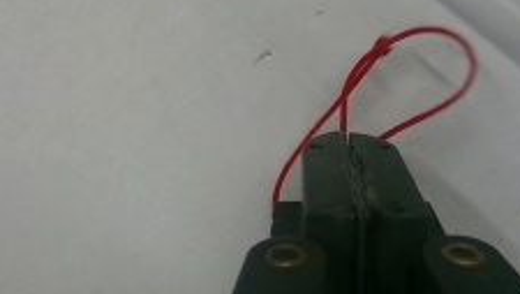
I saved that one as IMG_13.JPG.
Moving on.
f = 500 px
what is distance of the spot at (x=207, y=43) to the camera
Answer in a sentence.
The distance from the camera to the spot at (x=207, y=43) comes out to 135 mm.

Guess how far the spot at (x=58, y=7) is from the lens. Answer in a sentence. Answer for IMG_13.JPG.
From the lens, the spot at (x=58, y=7) is about 145 mm away.

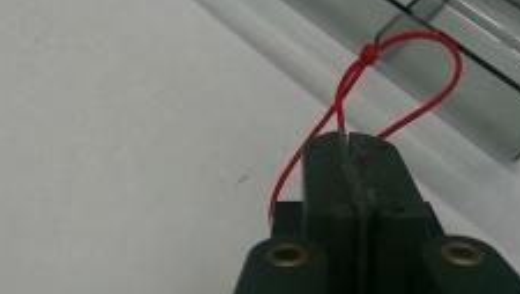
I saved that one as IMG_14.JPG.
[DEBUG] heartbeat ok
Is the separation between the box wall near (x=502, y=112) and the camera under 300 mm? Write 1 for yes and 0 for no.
1

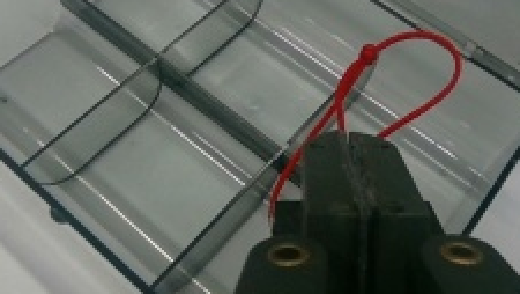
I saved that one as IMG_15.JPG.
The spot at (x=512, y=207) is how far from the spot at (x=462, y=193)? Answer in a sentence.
In the real scene, the spot at (x=462, y=193) and the spot at (x=512, y=207) are separated by 19 mm, point to point.

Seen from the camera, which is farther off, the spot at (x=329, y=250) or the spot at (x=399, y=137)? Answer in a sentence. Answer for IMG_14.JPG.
Seen from the camera, of the spot at (x=329, y=250) and the spot at (x=399, y=137) the further one is the spot at (x=399, y=137).

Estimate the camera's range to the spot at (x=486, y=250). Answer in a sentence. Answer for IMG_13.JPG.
The distance from the camera to the spot at (x=486, y=250) comes out to 69 mm.

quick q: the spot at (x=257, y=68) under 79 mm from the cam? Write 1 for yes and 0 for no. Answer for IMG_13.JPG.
0

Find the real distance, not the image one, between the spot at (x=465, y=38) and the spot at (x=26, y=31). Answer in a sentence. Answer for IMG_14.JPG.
The real-world distance between the spot at (x=465, y=38) and the spot at (x=26, y=31) is approximately 179 mm.

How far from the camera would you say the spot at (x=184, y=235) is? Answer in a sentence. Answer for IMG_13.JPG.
The spot at (x=184, y=235) lies at roughly 123 mm from the camera.

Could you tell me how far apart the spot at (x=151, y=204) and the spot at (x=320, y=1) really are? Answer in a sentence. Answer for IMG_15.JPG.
The actual distance between the spot at (x=151, y=204) and the spot at (x=320, y=1) is close to 121 mm.

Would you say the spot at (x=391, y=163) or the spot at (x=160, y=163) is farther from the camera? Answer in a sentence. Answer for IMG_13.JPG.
Of the pair the spot at (x=391, y=163) and the spot at (x=160, y=163), the one farther out is the spot at (x=160, y=163).

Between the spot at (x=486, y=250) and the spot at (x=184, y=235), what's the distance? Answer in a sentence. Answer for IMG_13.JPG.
Measured point to point, the spot at (x=486, y=250) and the spot at (x=184, y=235) are 74 mm apart.

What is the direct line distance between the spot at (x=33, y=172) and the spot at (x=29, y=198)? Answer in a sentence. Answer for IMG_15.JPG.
Measured point to point, the spot at (x=33, y=172) and the spot at (x=29, y=198) are 10 mm apart.

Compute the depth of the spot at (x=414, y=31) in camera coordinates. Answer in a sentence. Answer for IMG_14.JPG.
The spot at (x=414, y=31) lies at roughly 151 mm from the camera.

